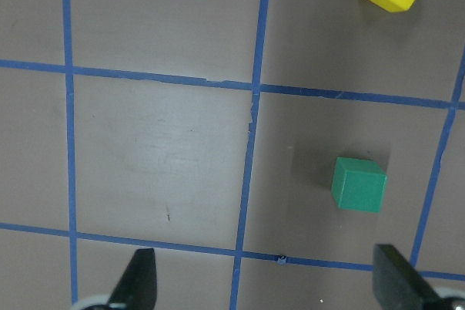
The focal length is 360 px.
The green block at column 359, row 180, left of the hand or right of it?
Right.
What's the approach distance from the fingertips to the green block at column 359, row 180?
254 mm.
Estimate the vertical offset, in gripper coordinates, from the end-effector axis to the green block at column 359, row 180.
Down by 35 mm.
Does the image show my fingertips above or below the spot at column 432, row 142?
Below.
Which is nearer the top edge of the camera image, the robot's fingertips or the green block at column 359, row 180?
The green block at column 359, row 180.
